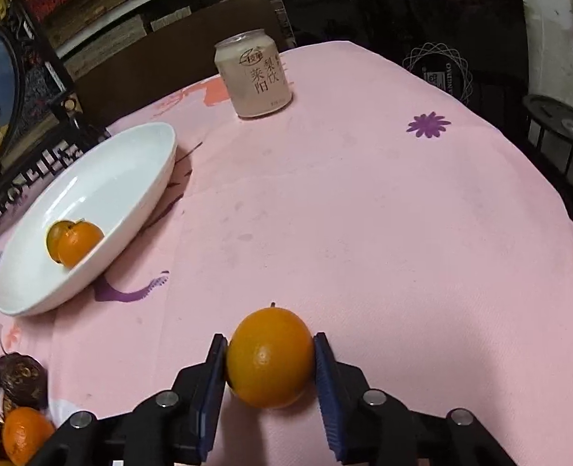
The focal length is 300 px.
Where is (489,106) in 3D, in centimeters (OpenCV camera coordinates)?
(83.5, -54.8, 93.6)

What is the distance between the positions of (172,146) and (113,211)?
9.0 centimetres

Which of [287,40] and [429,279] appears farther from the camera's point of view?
[287,40]

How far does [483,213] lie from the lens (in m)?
0.140

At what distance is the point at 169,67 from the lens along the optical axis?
910 mm

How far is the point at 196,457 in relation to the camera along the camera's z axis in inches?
2.24

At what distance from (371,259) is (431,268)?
3.1 centimetres

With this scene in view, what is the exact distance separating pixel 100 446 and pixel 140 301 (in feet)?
0.416

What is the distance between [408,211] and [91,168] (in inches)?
14.55

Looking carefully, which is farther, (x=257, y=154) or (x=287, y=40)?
(x=287, y=40)

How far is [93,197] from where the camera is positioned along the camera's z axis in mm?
292

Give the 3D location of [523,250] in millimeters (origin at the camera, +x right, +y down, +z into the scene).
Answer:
(123, 5, 118)

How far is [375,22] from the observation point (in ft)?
2.560

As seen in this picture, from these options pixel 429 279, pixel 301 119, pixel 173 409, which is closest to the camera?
pixel 173 409

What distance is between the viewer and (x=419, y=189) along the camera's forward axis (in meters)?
0.164

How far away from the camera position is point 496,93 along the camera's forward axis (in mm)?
895

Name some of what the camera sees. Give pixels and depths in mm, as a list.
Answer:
- drink can (254, 75): 265 mm
- orange (270, 358): 96 mm

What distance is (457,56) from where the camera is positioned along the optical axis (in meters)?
0.814
